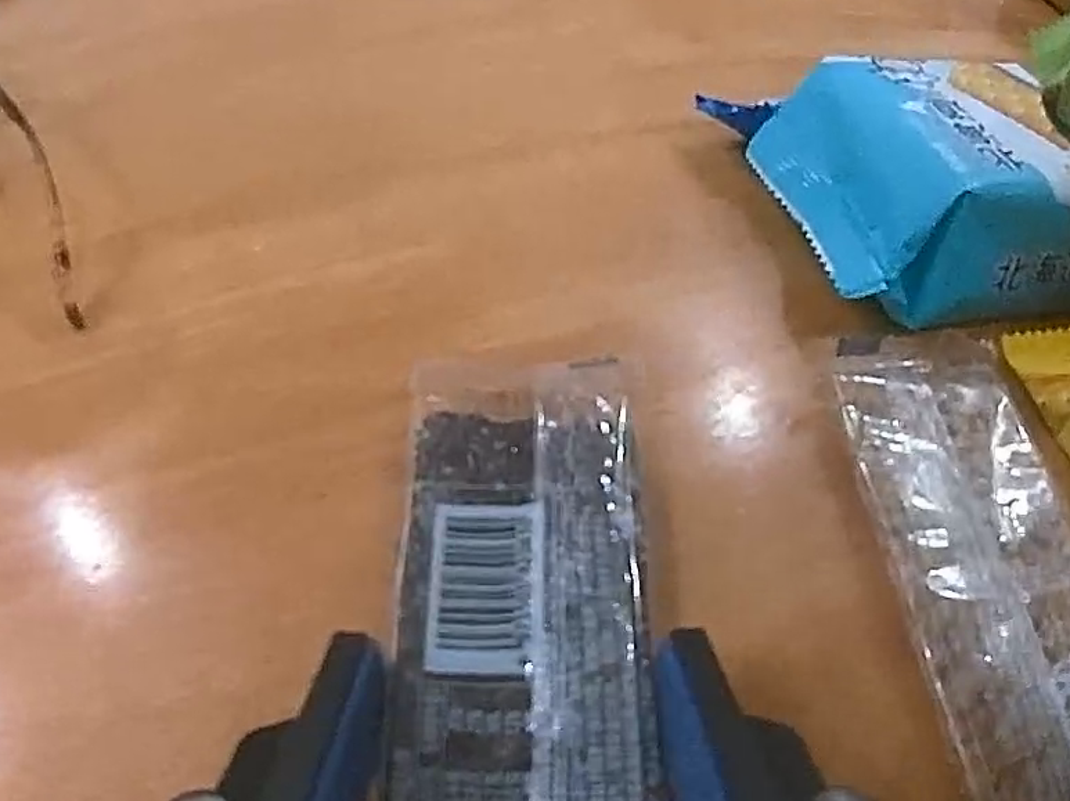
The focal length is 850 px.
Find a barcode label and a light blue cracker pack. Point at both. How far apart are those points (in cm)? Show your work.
Barcode label: pixel (487, 549), depth ≈ 13.5 cm
Light blue cracker pack: pixel (925, 199), depth ≈ 15.8 cm
Offset in the image plane ≈ 11.2 cm
Depth offset = 15.8 − 13.5 = 2.3 cm
Distance = √(offset in the image plane² + depth offset²) = √(11.2² + 2.3²) = 11.4 cm
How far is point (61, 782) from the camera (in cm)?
11.6
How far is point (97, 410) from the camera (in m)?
0.167
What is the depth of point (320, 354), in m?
0.177
